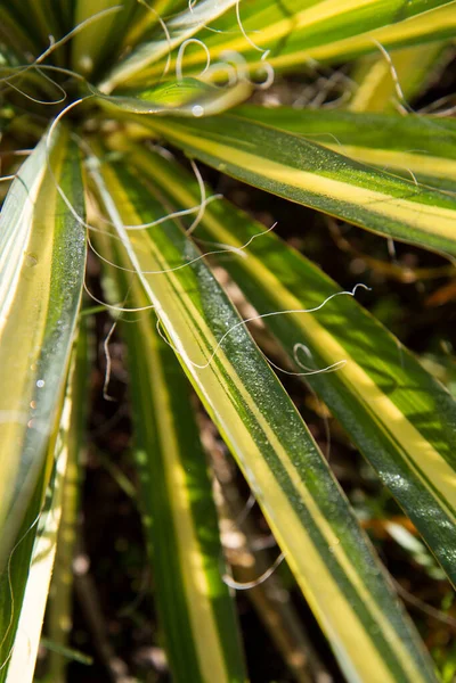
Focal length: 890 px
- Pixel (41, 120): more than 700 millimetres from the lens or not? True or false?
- False
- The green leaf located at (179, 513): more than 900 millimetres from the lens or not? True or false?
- False
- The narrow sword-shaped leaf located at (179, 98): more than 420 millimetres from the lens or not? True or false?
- False
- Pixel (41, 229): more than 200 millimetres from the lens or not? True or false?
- True
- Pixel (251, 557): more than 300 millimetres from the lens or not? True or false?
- True
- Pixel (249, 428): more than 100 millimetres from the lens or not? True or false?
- True
